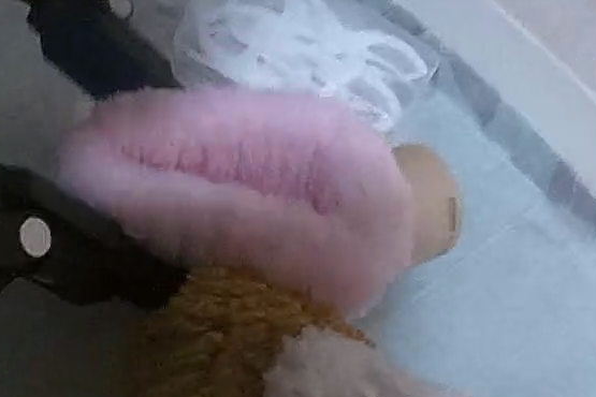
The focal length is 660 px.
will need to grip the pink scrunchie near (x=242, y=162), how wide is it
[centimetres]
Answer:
3.6 centimetres
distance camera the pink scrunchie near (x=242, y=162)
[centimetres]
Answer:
12.1 centimetres
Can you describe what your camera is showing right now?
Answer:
A fluffy pink item with a gathered middle sits between two dark gripper fingers, with a rounded tan object just behind it. Something yellow-brown and textured is at the bottom next to a pale fuzzy patch, and a clear package with white loops inside is near the top. The surface on the right is pale blue with a grey patterned strip along its edge.
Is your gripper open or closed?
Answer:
It's open.
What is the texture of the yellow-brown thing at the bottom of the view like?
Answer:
It looks ribbed and nubbly, like chunky knit or corduroy.
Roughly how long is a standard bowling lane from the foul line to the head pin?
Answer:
About 60 feet (18 m)
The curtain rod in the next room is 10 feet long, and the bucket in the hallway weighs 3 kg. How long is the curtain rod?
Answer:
10 feet
